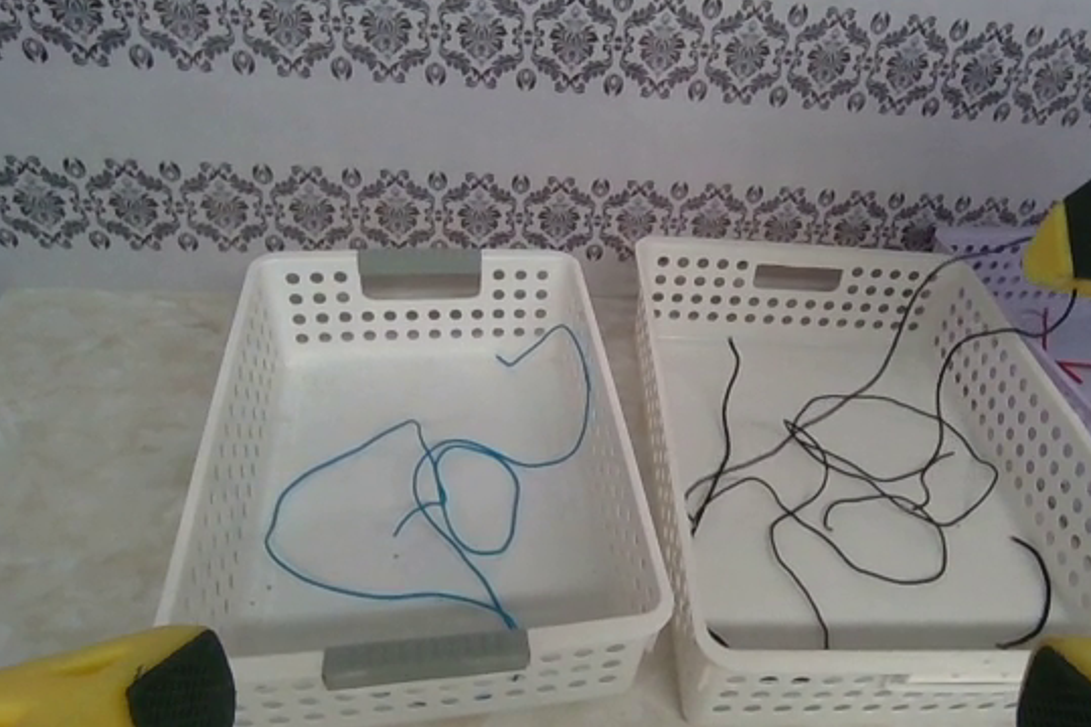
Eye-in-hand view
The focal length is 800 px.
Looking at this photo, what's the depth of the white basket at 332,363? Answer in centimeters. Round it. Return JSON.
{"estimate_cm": 55}
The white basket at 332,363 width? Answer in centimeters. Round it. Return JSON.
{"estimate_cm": 21}
